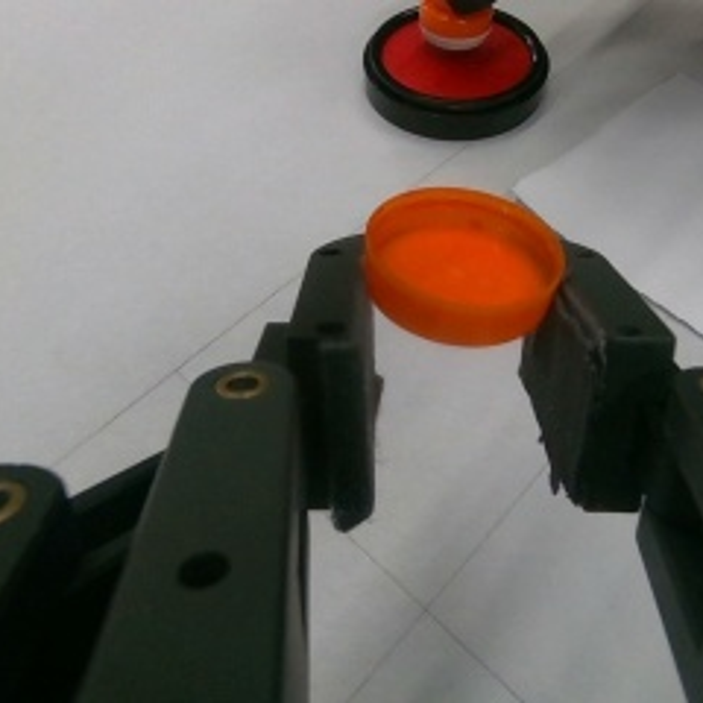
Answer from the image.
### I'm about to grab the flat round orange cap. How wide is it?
Approx. 3.2 cm.

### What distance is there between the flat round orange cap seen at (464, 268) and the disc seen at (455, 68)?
Approx. 15.6 cm.

